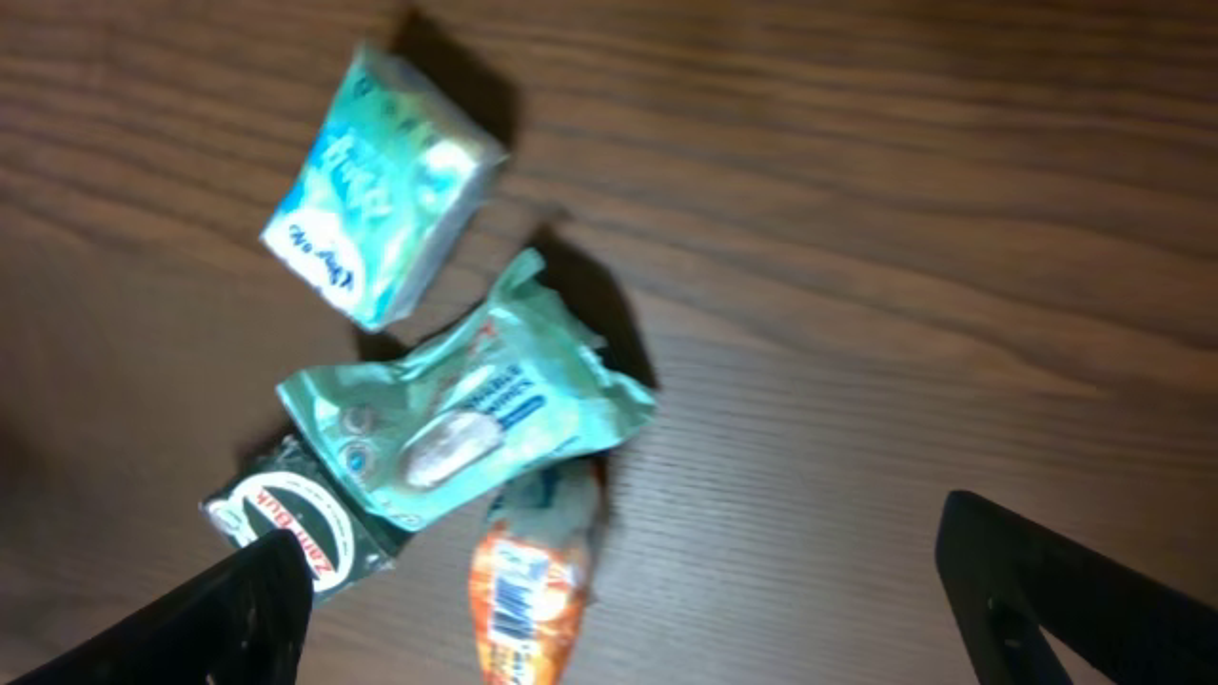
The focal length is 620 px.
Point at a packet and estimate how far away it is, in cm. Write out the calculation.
Pixel: (377, 206)
Endpoints: (324, 298), (437, 90)
Apparent size = sqrt((437 - 324)^2 + (298 - 90)^2) = 237 px
Physical size: about 7.6 cm
Distance from the camera = focal length * physical size / apparent size = 620 * 7.6 / 237 = 19.9 cm
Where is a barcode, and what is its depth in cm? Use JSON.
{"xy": [522, 564], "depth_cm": 19.1}
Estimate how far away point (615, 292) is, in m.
0.215
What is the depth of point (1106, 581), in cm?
6.7
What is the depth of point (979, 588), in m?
0.083
